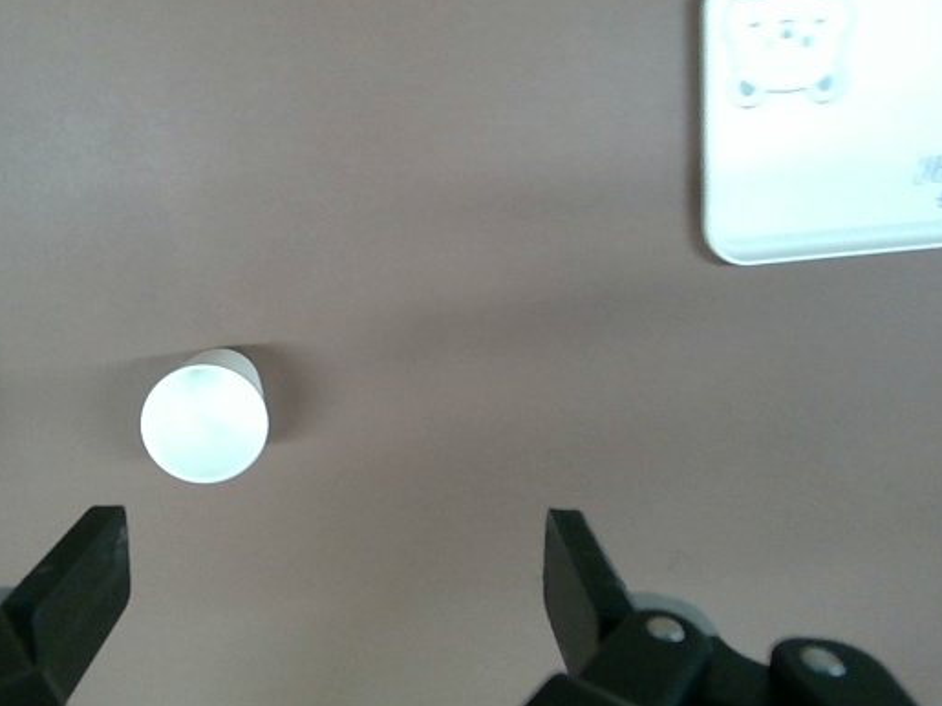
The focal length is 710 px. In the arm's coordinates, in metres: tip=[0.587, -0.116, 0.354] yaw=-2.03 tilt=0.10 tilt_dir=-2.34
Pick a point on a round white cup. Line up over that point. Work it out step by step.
Round white cup: at (205, 417)
Spot straight below the gripper: (319, 306)
Offset right in the picture ≈ -0.074 m
Offset up in the picture ≈ -0.056 m
Picture right, in the arm's axes = (cos(yaw), sin(yaw)) = (cos(-2.03), sin(-2.03)) = (-0.443, -0.896)
Picture up, in the arm's axes = (-sin(yaw), cos(yaw)) = (0.896, -0.443)
Move = offset right · picture right + offset up · picture up = -0.074 · (-0.443, -0.896) + (-0.056) · (0.896, -0.443) = (-0.017, 0.091) m
New position = tip + move = (0.587, -0.116) + (-0.017, 0.091) = (0.570, -0.025) m
Length of the move = √((-0.017)² + 0.091²) = 0.093 m
Already lined up (within 0.02 m)? 0.093 ≥ 0.02, so no
